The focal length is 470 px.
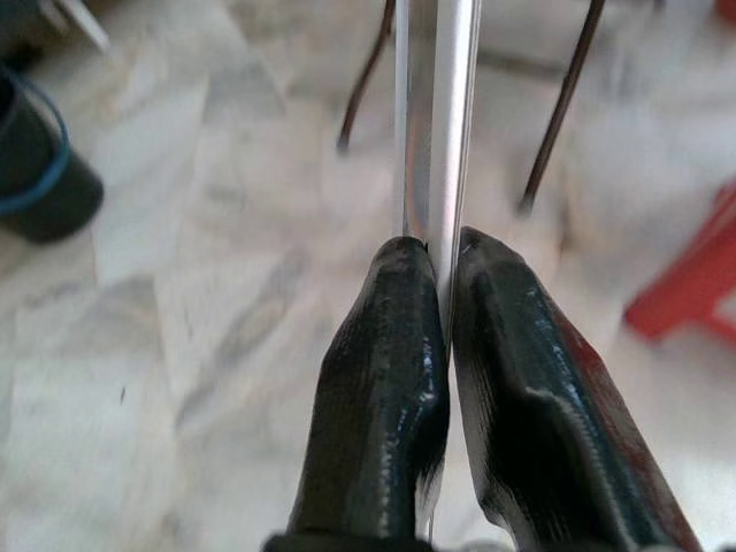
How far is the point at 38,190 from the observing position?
0.943 metres

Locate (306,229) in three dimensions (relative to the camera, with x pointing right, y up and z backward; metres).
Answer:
(-0.120, 0.086, -0.959)

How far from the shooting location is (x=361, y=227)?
933 mm

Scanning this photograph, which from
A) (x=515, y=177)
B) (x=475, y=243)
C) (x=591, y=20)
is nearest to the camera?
(x=475, y=243)

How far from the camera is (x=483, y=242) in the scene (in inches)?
3.14

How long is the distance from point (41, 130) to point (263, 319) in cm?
60.1

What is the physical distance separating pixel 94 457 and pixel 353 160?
0.766 metres

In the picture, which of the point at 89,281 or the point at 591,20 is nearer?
the point at 591,20

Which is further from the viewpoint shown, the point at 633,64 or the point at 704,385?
the point at 633,64

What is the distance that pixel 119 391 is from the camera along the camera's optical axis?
0.869m

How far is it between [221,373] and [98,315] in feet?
1.078

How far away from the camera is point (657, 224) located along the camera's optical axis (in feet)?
2.712

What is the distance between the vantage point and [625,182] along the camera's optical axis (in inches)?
33.96

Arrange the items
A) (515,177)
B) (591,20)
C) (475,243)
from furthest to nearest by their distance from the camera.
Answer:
(515,177) → (591,20) → (475,243)

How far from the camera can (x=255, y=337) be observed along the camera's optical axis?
864 mm

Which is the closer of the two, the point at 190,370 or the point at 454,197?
the point at 454,197

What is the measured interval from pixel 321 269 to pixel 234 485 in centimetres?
40.7

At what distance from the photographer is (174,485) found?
77.3cm

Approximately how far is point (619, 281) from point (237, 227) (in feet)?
2.493

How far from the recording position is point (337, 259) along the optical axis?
0.907m

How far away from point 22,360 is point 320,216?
0.681m

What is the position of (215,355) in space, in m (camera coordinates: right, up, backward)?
(-0.279, -0.160, -0.863)

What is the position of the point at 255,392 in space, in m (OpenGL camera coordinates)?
(-0.192, -0.216, -0.816)
